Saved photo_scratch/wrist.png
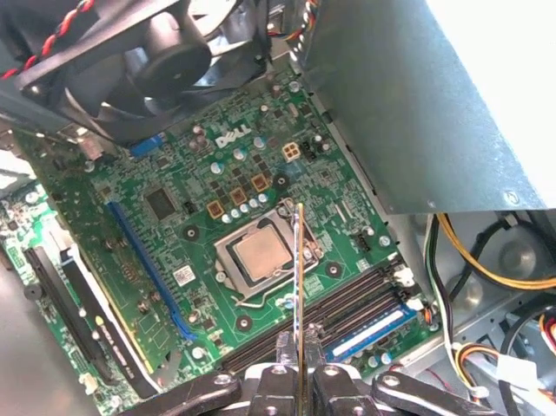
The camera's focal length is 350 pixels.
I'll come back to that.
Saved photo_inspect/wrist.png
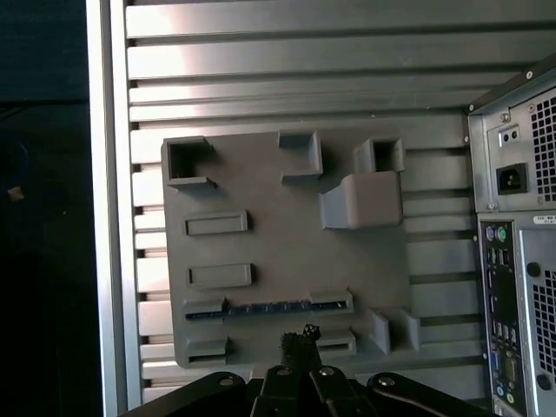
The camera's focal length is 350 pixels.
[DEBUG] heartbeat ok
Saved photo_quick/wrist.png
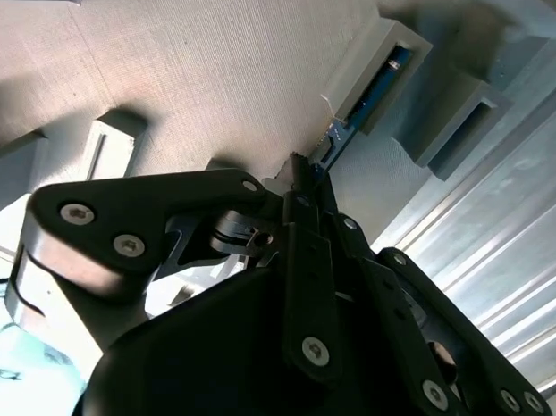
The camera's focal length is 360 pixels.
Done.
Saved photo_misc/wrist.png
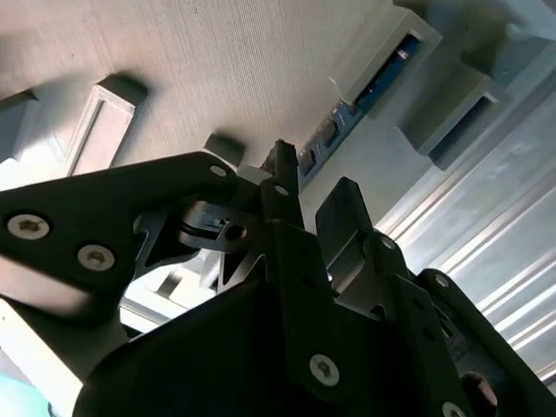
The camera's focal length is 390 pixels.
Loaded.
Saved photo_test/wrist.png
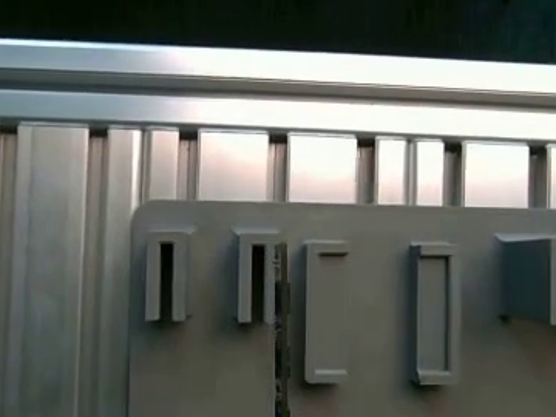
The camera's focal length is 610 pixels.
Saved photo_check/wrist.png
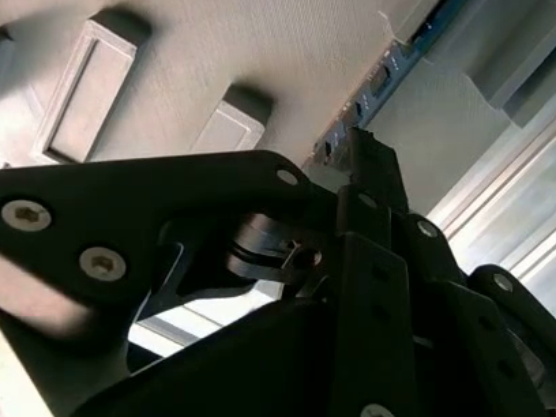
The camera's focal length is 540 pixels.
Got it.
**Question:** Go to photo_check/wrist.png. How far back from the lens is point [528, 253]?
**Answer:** 22.1 centimetres

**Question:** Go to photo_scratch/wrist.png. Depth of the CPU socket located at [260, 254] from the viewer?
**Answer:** 24.5 centimetres

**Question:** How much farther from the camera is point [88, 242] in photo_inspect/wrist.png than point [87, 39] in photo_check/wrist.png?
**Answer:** 93.1 centimetres

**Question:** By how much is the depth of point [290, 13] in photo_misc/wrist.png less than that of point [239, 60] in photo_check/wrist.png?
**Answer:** 3.9 centimetres

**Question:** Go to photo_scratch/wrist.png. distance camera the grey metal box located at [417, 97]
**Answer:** 14.7 centimetres

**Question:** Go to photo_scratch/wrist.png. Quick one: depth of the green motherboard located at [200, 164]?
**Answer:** 25.0 centimetres

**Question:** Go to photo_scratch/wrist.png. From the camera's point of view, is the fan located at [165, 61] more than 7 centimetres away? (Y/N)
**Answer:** Y

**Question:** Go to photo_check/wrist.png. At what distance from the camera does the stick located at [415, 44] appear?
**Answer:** 15.4 centimetres

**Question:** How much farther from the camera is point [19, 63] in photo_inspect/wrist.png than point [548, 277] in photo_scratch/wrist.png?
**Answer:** 86.9 centimetres

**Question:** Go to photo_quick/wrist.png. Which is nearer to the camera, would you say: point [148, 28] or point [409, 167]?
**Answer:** point [148, 28]

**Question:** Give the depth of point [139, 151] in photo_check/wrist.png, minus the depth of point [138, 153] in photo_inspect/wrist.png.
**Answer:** -11.3 centimetres

